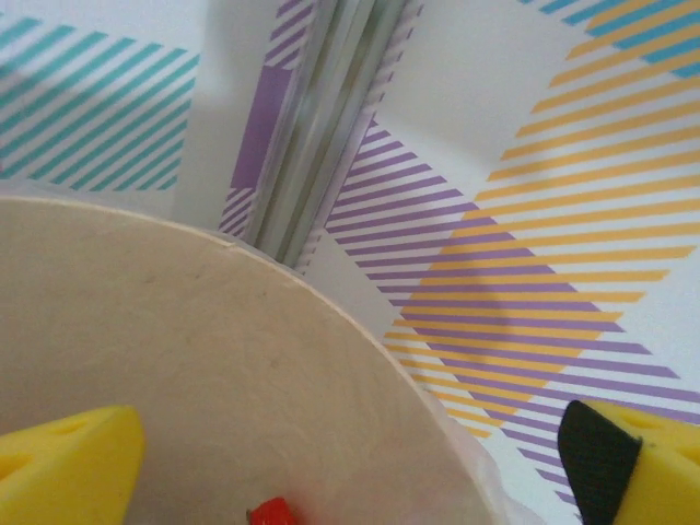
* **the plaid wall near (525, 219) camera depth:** 21 cm.
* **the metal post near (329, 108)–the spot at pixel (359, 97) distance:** 2 cm.
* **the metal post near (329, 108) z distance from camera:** 27 cm.
